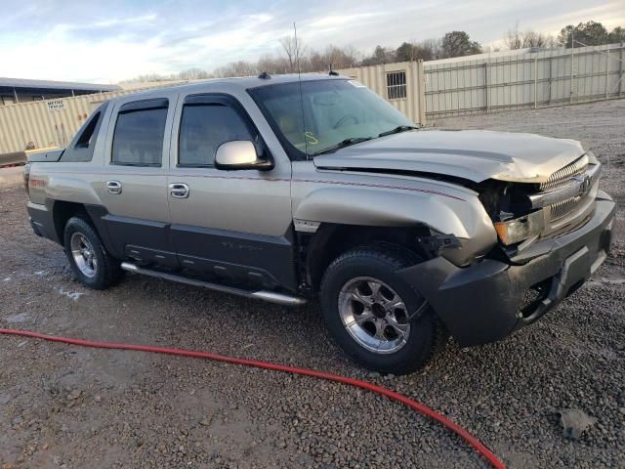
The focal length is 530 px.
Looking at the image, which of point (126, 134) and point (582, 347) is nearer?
point (582, 347)

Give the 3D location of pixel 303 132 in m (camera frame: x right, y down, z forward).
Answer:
(-0.07, -0.73, 3.75)

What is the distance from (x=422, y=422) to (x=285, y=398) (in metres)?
0.85

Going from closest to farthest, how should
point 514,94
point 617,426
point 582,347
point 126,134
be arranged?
point 617,426 → point 582,347 → point 126,134 → point 514,94

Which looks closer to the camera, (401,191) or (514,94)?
(401,191)

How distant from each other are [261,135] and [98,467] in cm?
226

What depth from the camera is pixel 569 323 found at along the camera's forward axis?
3.76 metres

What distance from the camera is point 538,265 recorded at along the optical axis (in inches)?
113

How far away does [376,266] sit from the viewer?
3121mm

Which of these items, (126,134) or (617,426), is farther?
(126,134)

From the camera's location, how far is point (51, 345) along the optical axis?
14.4 ft

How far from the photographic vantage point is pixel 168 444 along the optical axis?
294 cm

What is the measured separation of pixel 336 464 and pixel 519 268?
4.56 feet

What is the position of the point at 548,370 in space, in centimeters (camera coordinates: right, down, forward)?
(144, 83, 321)

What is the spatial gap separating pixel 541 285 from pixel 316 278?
4.65 feet

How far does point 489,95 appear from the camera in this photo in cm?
2759

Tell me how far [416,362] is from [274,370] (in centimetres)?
98

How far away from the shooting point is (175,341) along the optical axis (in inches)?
166

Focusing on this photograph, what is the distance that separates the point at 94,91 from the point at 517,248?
4238 centimetres

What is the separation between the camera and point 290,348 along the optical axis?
3895 mm

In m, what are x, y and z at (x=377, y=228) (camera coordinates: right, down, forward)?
(0.40, -0.04, 3.25)

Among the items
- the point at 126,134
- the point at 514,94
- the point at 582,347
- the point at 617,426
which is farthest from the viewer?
the point at 514,94

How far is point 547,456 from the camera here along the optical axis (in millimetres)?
2529
